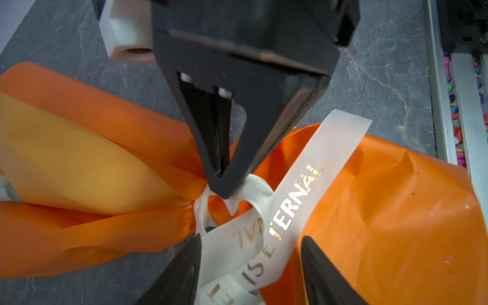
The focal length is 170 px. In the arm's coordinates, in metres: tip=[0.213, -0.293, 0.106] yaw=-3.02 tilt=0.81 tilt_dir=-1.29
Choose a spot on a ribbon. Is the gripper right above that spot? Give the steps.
Ribbon: pixel (298, 190)
Spot straight below the gripper: (246, 248)
Error right in the picture ≈ 0.033 m
Error up in the picture ≈ 0.030 m
Picture right, in the arm's axes = (cos(yaw), sin(yaw)) = (cos(-3.02), sin(-3.02)) = (-0.993, -0.121)
Picture up, in the arm's axes = (-sin(yaw), cos(yaw)) = (0.121, -0.993)
Move = error right × picture right + error up × picture up = 0.033 × (-0.993, -0.121) + 0.030 × (0.121, -0.993) = (-0.029, -0.034) m
Goal = tip + move = (0.213, -0.293) + (-0.029, -0.034) = (0.184, -0.327) m
Distance to move = √((-0.029)² + (-0.034)²) = 0.045 m
Lined up (within 0.02 m)? 0.045 ≥ 0.02, so no
